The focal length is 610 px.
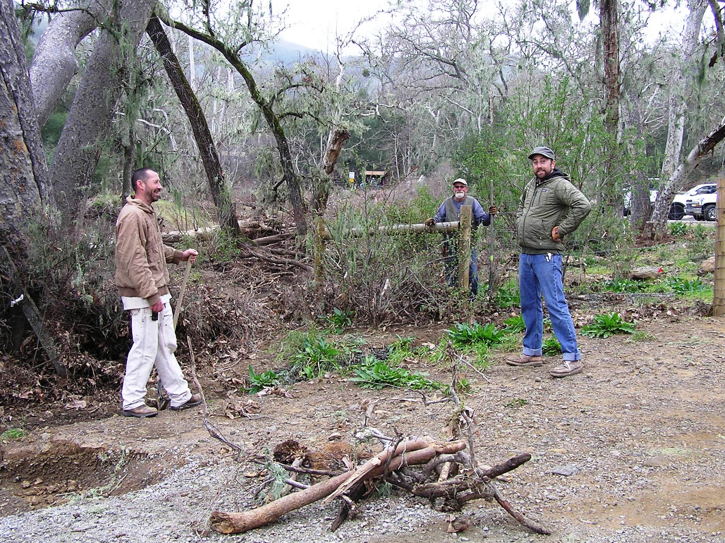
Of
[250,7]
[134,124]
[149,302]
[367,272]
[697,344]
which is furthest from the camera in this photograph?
[250,7]

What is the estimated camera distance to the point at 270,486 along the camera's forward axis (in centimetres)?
345

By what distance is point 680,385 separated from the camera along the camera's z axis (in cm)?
517

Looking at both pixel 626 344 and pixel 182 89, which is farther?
pixel 182 89

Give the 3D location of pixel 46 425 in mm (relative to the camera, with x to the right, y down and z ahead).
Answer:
(-2641, 1294, 5135)

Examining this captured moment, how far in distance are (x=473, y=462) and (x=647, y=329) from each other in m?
4.79

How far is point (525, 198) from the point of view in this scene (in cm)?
601

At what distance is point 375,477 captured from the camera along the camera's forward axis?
3306 mm

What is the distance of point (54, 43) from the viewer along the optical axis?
25.0 feet

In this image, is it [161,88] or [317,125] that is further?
[317,125]

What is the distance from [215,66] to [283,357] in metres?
26.2

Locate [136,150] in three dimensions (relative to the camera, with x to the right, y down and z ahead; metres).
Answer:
(-3.91, -2.09, 10.61)

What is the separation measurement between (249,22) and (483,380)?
29.2 feet

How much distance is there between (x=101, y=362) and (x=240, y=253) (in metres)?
5.81

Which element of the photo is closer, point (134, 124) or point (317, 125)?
point (134, 124)

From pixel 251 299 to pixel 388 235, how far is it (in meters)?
2.24

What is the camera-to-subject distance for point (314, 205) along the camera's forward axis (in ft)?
41.4

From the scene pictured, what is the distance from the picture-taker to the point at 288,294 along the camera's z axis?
8710 millimetres

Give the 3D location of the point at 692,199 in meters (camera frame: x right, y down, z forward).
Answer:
(13.41, -2.93, 24.75)

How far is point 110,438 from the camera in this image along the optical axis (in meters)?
4.70

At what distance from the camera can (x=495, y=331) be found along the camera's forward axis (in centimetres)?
713

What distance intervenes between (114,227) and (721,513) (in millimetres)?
5663

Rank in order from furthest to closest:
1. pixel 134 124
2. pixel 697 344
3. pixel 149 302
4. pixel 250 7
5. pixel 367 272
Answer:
1. pixel 250 7
2. pixel 134 124
3. pixel 367 272
4. pixel 697 344
5. pixel 149 302
